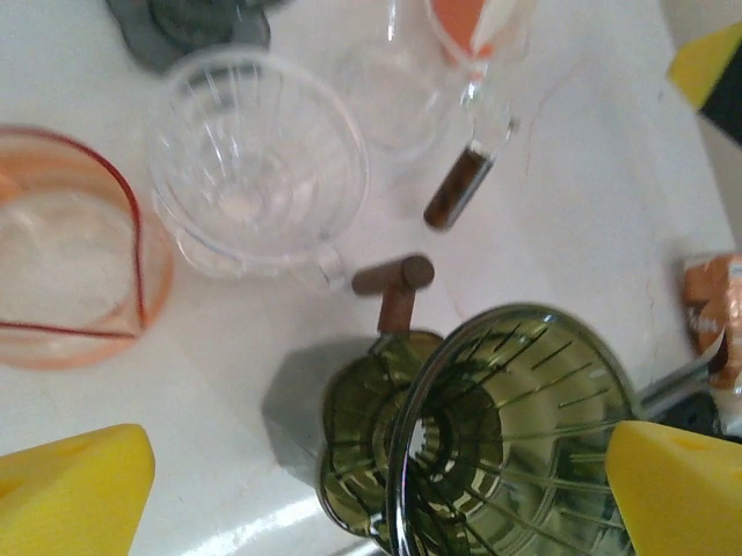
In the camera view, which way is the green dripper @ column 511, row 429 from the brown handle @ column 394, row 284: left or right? right
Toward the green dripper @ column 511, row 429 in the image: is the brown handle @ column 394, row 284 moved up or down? down
